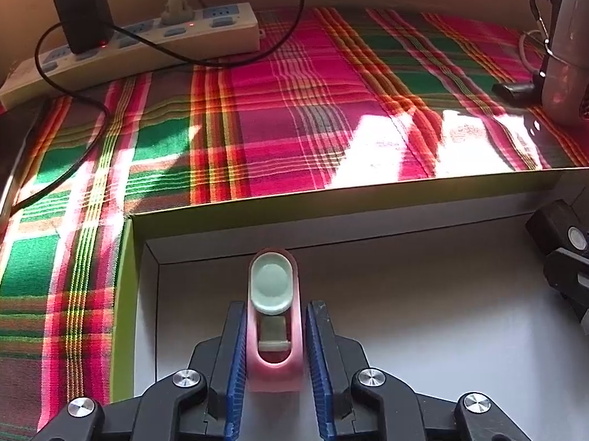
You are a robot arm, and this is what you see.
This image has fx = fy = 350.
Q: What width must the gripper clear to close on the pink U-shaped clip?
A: 1.7 cm
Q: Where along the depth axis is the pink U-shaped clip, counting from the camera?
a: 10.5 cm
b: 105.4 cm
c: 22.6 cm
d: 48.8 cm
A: a: 10.5 cm
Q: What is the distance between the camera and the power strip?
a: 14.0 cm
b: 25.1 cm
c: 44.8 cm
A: b: 25.1 cm
